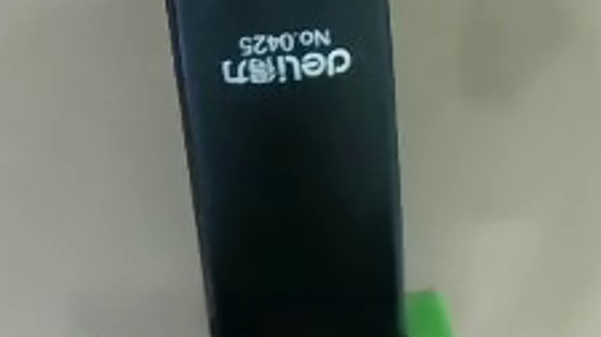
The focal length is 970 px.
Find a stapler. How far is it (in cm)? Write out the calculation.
Pixel: (281, 266)
Opposite edges: (201, 251), (402, 224)
Apparent size = sqrt((402 - 201)**2 + (251 - 224)**2) = 203 px
Actual size ~ 2.7 cm
Distance from the camera = focal length * actual size / apparent size = 970 * 2.7 / 203 = 12.9 cm
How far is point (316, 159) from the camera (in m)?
0.124
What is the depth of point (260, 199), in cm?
12.5
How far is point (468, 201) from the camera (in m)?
0.177
